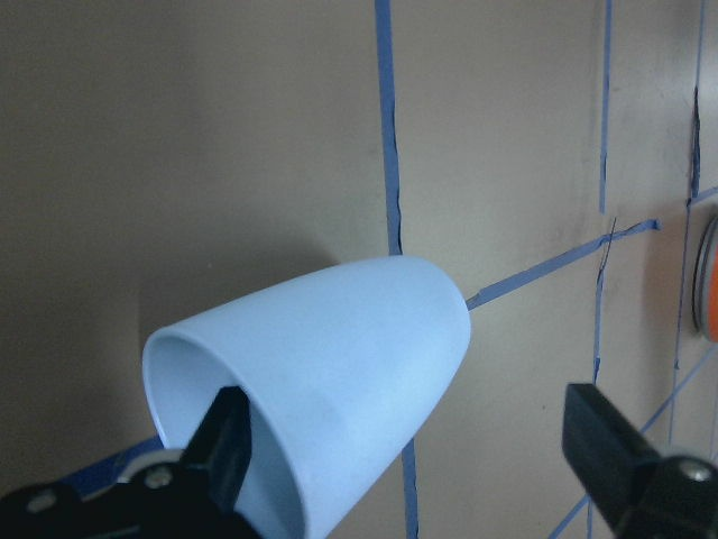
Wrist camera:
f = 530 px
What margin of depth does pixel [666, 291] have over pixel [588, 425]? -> 45.3 centimetres
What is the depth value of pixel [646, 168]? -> 48.6 centimetres
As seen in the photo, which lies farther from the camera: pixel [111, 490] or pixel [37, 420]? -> Pixel [37, 420]
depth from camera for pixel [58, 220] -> 15.8 centimetres
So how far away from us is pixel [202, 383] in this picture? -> 17.4 centimetres
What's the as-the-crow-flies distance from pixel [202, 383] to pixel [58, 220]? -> 6.7 centimetres
